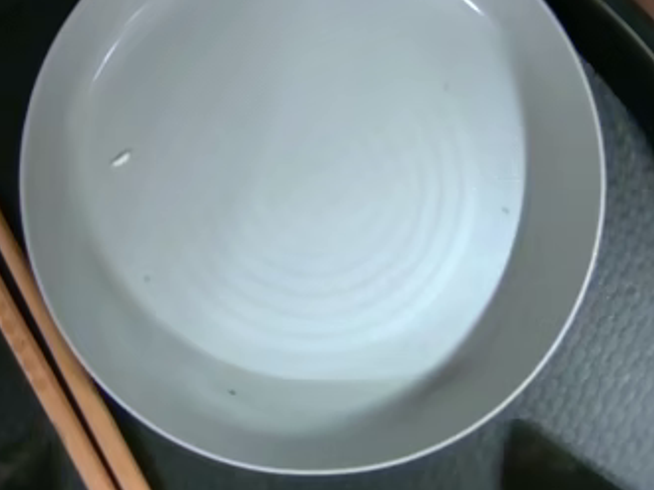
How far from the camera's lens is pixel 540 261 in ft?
0.775

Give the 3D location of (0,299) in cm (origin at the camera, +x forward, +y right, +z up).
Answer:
(20.5, -10.8, -1.8)

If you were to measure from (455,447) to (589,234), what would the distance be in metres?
0.090

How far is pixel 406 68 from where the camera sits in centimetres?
22.6

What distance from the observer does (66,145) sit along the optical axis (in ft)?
0.677

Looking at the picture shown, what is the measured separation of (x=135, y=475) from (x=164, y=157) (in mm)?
108

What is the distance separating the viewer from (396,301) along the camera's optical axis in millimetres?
229

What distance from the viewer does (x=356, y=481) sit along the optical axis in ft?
0.754

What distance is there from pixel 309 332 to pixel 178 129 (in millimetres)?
83

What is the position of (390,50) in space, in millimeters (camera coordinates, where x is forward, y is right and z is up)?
(225, 22, 68)

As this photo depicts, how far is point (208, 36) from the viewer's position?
215mm

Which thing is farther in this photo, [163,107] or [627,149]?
[627,149]

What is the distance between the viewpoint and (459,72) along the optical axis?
22.9 centimetres

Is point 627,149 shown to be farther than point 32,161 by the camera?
Yes

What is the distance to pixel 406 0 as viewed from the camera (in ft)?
0.737

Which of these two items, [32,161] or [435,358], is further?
[435,358]

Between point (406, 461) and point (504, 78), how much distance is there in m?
0.141

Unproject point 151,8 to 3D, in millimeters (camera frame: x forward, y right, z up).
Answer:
(210, -59, 80)

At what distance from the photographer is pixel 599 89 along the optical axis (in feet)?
0.778

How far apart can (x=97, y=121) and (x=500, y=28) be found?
0.470 feet

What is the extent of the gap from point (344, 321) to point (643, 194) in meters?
0.119
